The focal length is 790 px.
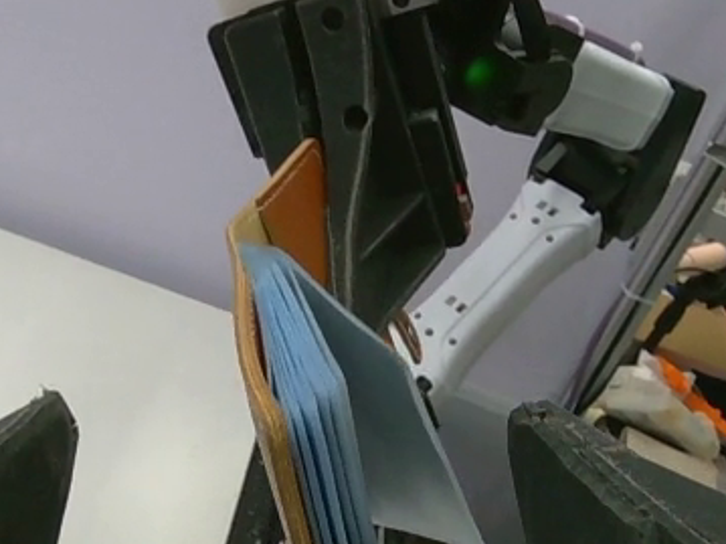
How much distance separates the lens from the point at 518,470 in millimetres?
143

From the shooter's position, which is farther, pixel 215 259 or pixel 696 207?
pixel 215 259

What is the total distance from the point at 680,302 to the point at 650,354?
0.075 m

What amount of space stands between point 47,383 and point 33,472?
1.864 ft

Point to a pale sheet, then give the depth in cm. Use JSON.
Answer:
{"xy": [405, 443], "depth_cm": 19.3}

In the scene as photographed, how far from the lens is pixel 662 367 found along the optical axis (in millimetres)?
979

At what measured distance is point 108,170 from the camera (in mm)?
842

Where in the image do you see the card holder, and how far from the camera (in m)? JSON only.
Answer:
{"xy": [280, 433], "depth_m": 0.148}

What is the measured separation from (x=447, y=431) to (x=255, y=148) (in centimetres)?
58.2

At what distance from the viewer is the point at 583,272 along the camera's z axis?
86.4cm

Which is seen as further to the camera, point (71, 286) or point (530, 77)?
point (71, 286)

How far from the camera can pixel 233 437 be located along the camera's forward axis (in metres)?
0.682

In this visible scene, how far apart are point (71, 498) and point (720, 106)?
0.683 meters

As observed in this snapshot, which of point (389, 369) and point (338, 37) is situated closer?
point (389, 369)

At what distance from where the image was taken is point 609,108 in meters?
0.535

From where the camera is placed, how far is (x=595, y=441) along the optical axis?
11.7 centimetres

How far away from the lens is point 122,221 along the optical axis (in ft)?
2.831

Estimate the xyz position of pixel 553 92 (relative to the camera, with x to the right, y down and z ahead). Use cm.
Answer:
(9.3, -8.8, 40.0)

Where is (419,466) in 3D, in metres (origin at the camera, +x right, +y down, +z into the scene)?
(0.014, 0.048, 0.196)
